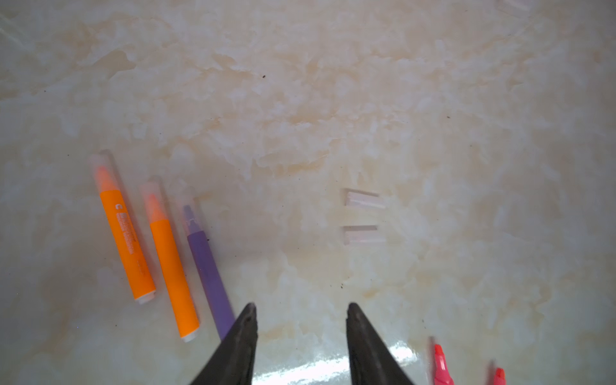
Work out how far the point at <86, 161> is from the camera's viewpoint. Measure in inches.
8.2in
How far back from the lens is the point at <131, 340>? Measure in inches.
7.2in
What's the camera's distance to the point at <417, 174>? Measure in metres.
0.235m
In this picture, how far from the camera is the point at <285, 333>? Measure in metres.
0.193m
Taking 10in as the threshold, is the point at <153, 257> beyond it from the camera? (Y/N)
N
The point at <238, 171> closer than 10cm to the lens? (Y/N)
N
